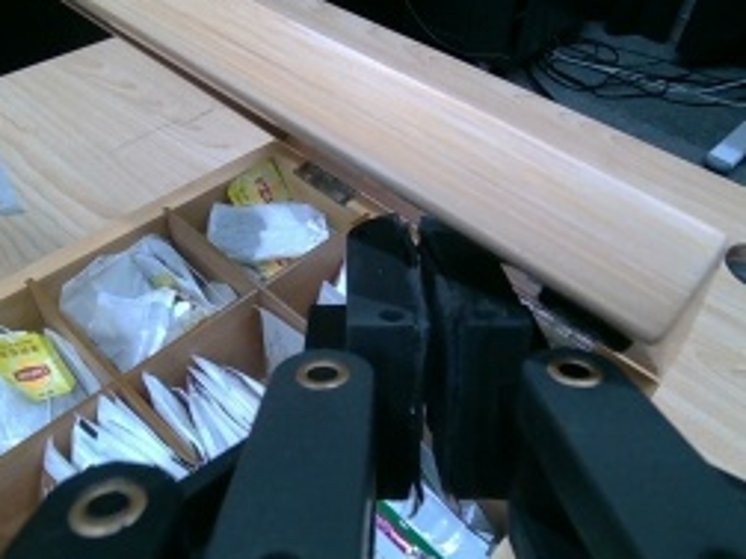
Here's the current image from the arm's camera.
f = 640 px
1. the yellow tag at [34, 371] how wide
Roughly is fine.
It's about 2 cm across.
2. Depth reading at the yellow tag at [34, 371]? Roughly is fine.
The camera is 25 cm from the yellow tag at [34, 371].
